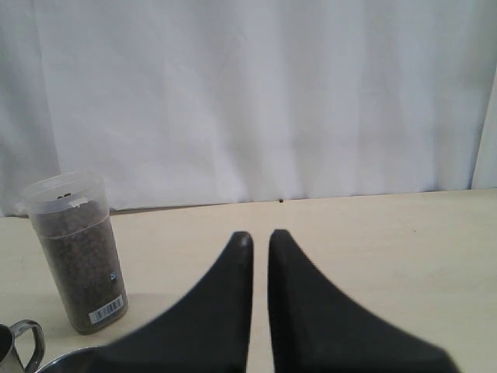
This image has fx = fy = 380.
Lengthwise, the container comes in at around 18 cm.
In this image, the depth of the container is roughly 40 cm.
